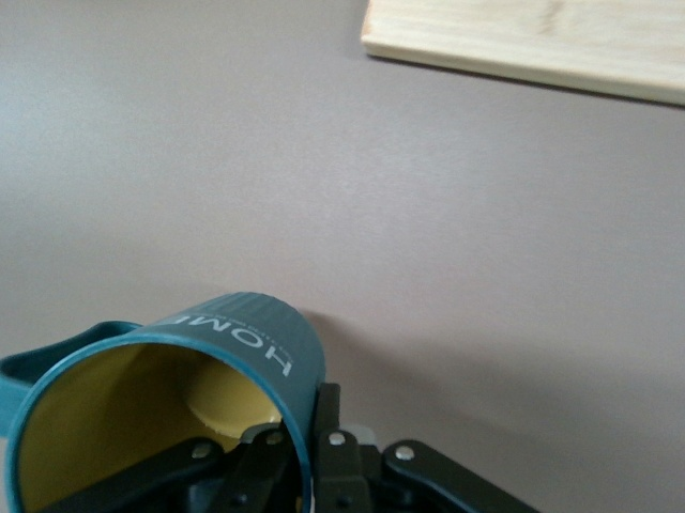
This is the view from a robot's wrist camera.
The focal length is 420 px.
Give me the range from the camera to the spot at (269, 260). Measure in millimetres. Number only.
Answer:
270
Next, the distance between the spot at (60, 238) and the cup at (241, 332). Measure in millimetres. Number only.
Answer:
256
